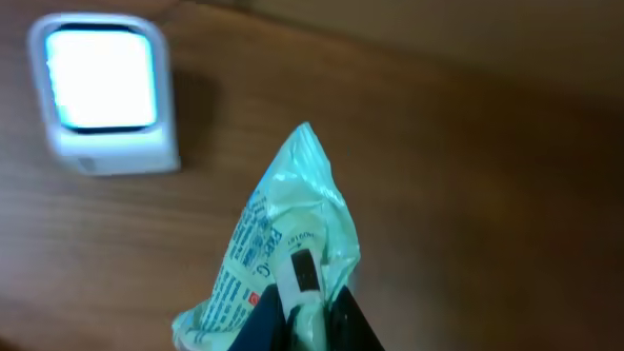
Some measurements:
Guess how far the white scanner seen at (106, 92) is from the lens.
26.9 cm
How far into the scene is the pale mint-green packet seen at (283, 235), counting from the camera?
9.8 cm
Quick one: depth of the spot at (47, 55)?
25.5 cm
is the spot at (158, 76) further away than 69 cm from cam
no
